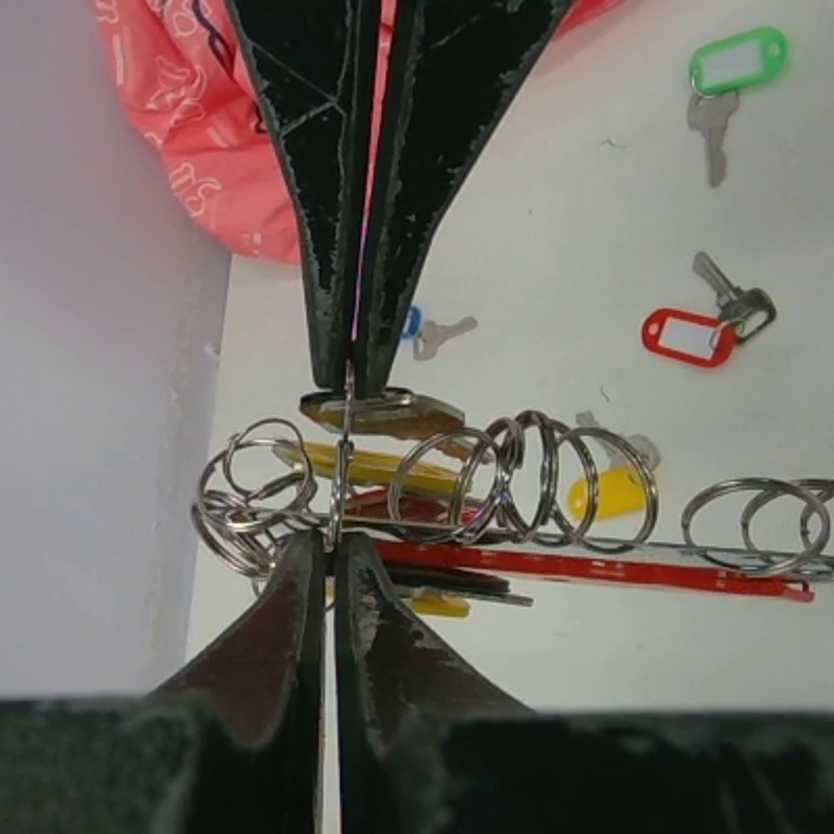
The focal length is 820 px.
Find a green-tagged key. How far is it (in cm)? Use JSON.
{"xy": [741, 61], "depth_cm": 37.0}
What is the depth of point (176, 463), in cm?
71.5
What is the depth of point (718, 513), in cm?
35.4
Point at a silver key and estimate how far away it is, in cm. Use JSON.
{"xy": [709, 113], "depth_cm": 38.9}
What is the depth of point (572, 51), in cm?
46.3
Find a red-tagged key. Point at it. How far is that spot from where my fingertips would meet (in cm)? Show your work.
Where the fingertips would meet: at (331, 545), depth ~ 14.9 cm
Red-tagged key: at (695, 338), depth ~ 37.3 cm
Forward = object depth - fingertip depth = 37.3 - 14.9 = 22.4 cm
Right of the fingertips ~ 16.4 cm
Down from the fingertips ~ -6.6 cm
Total distance = sqrt(forward**2 + right**2 + down**2) = sqrt(22.4**2 + 16.4**2 + (-6.6)**2) = 28.5 cm
